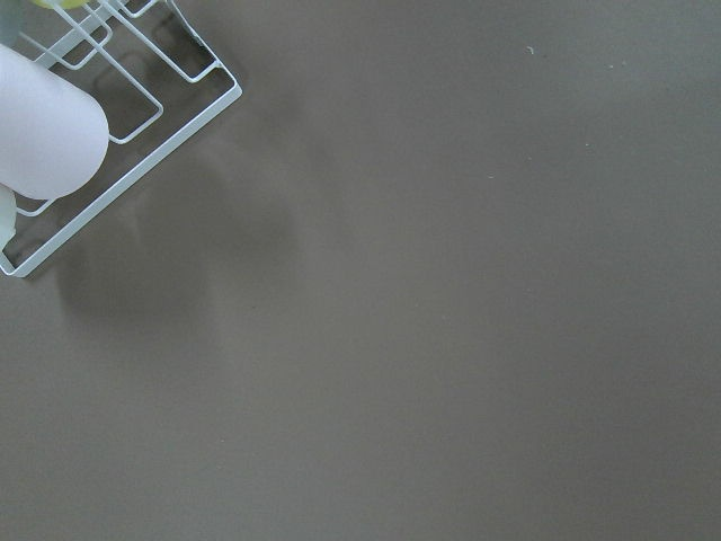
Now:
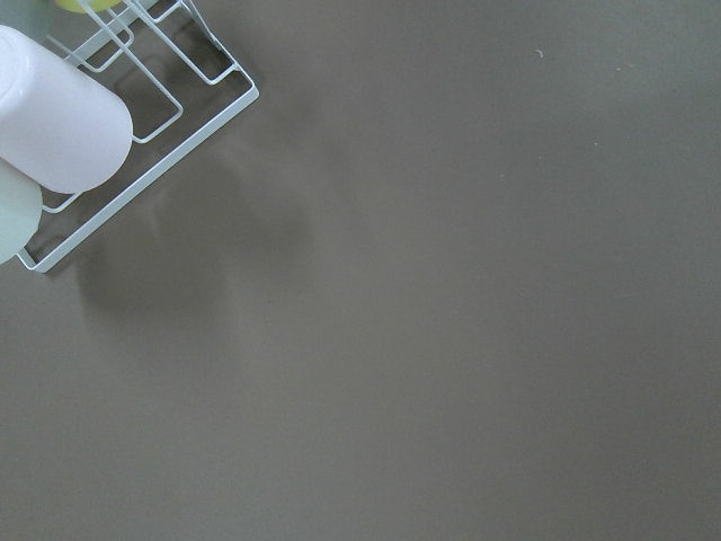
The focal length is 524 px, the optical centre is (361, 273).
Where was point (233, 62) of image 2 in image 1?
[215, 59]
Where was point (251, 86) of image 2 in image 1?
[234, 83]
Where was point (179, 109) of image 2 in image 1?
[159, 109]
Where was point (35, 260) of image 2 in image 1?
[14, 265]
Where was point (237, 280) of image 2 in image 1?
[220, 284]
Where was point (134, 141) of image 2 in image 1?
[113, 142]
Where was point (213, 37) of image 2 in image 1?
[194, 33]
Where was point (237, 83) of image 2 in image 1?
[219, 81]
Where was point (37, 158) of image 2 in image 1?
[8, 165]
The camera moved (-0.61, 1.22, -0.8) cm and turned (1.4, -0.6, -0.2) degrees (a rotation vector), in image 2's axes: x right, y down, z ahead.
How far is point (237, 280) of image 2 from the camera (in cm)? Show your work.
Match in image 1: (220, 284)
Lens distortion: small
Corrected for the turn = (220, 284) rotated by (-1.4, 0.6, 0.2) degrees = (226, 296)
Shift in y = 296 − 280 = 16 px
Pixels from centre = 296 − 273 = 23 px
Depth = (focal length × move down − pixels from centre × move ahead) ÷ shift = (524 × 1.22 − 23 × (-0.8)) ÷ 16 = (639.28 − (-18.4)) ÷ 16 = 657.68 ÷ 16 = 41.1 cm
